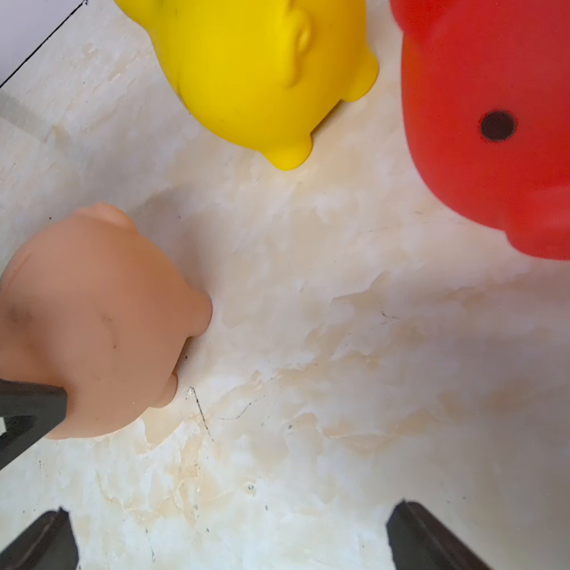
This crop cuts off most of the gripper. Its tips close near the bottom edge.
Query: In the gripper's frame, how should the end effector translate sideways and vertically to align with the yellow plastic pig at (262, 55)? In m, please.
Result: To center the yellow plastic pig at (262, 55) on the tool axis, the gripper moves 0.011 metres right and 0.107 metres up.
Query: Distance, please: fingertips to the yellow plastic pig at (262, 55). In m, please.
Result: About 0.165 metres from the yellow plastic pig at (262, 55).
